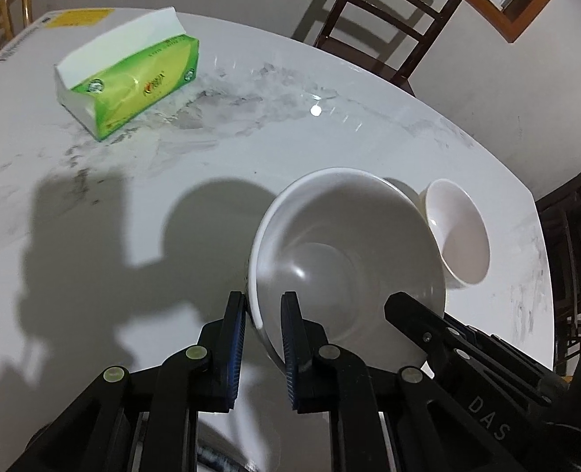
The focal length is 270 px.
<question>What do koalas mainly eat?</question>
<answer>Eucalyptus leaves</answer>
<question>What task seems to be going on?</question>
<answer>Gripping a white container</answer>
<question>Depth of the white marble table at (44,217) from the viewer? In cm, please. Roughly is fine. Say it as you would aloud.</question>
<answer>Sixteen centimetres</answer>
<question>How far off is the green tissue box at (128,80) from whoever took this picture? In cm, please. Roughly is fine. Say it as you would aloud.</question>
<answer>Eighteen centimetres</answer>
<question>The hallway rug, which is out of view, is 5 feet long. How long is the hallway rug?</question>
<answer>The hallway rug is 5 feet long.</answer>
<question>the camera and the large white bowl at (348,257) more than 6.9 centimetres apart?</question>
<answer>Yes</answer>
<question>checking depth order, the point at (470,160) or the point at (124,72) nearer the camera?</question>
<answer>The point at (124,72)</answer>
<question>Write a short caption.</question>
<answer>A black robotic gripper reaches around a white container on a marble-look table.</answer>
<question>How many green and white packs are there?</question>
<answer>Just one</answer>
